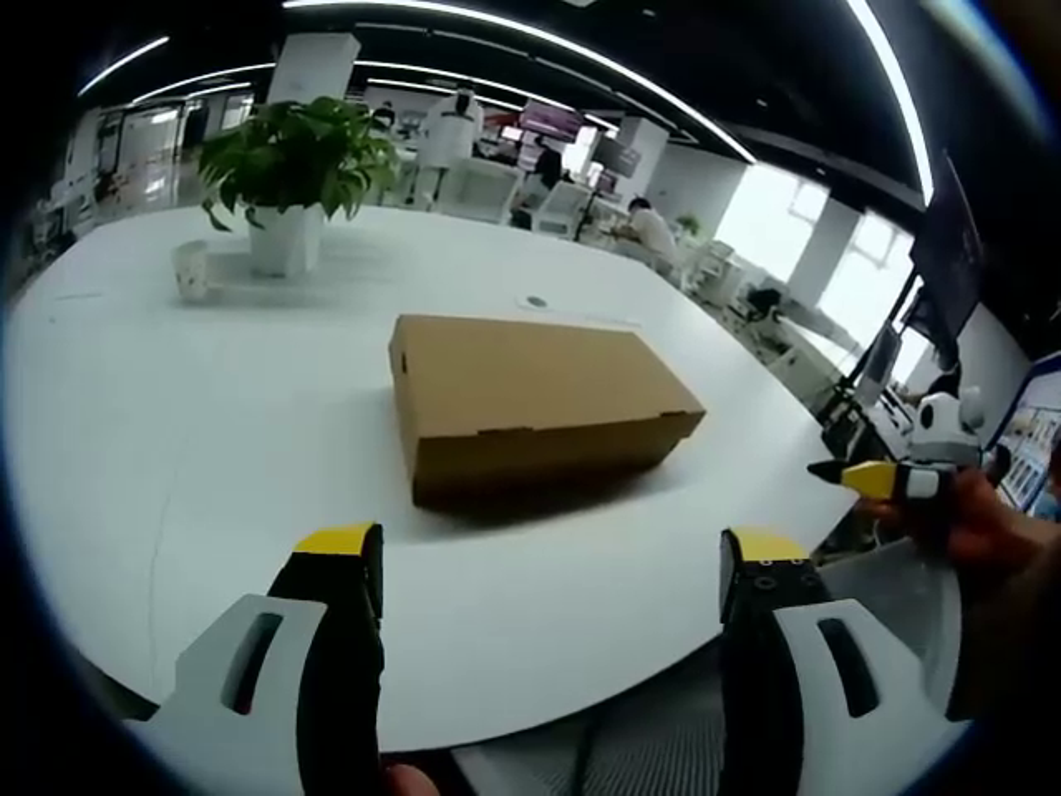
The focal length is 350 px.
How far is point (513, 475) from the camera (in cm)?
29.0
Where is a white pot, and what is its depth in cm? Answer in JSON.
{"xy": [285, 249], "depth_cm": 41.9}
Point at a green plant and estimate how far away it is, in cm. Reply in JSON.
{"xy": [687, 223], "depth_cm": 451.2}
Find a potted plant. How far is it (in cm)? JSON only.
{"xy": [300, 161], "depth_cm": 32.0}
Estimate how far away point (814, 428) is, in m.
0.69
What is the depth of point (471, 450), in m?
0.24
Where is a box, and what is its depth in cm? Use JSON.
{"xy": [509, 405], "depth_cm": 26.7}
